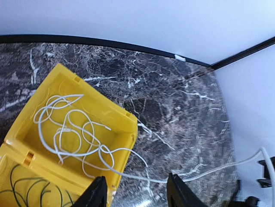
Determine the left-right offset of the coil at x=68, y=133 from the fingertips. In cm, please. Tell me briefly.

That's 10.9 centimeters left.

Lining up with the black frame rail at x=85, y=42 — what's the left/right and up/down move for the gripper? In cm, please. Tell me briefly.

Approximately 11.1 centimeters left and 9.2 centimeters up.

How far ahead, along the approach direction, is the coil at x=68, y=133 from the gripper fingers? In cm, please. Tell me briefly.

Still 12.0 centimeters.

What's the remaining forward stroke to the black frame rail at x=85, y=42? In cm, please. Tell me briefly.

26.2 centimeters along the approach axis.

